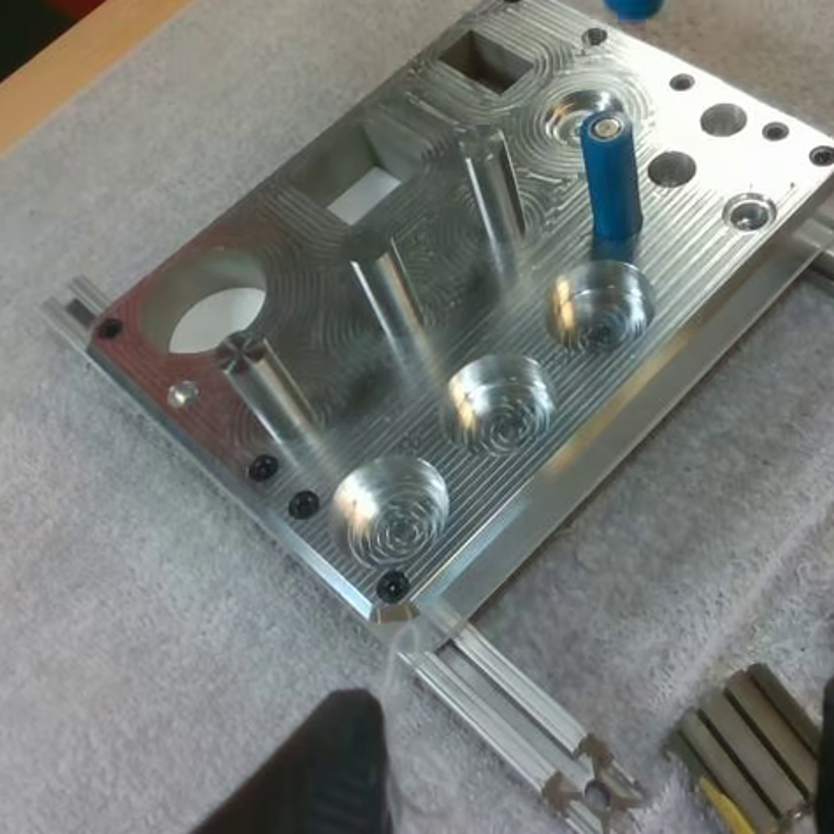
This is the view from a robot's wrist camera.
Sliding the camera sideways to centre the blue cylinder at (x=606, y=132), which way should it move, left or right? right
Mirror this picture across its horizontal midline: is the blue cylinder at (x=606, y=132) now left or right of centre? right
